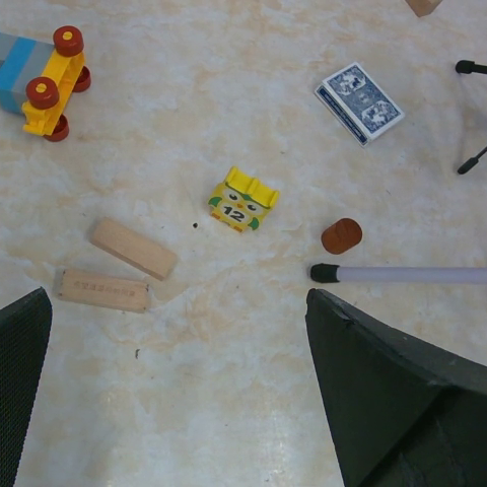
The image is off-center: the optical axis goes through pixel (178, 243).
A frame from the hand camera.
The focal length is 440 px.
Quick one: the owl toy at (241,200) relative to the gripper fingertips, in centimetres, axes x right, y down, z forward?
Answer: (5.6, -5.7, 23.7)
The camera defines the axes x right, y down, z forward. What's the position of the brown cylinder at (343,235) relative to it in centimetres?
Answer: (16.0, -0.7, 42.6)
